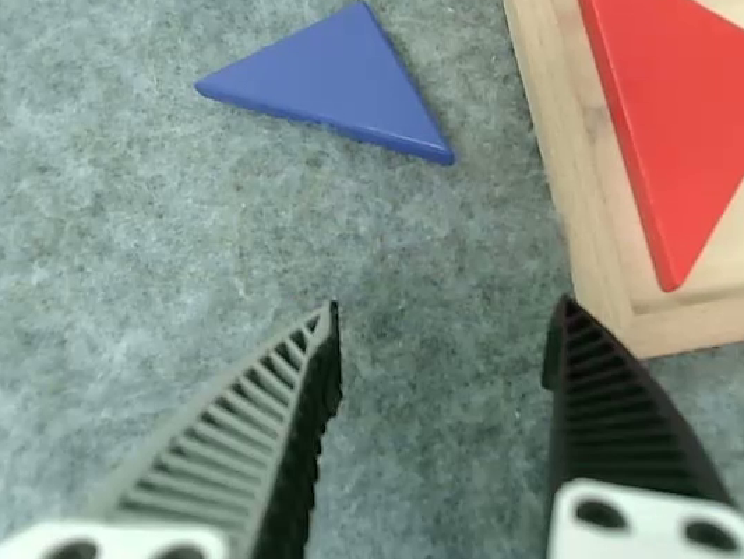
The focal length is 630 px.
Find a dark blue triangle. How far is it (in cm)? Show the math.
Location: (334, 84)
Edges: (323, 125), (358, 1)
Apparent size = √((358 - 323)² + (125 - 1)²) = 129 px
Physical size ≈ 2.8 cm
Distance from the camera = focal length · physical size / apparent size = 630 · 2.8 / 129 = 13.7 cm
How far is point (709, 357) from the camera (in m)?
0.118
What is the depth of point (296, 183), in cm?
12.7
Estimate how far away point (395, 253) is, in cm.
12.3
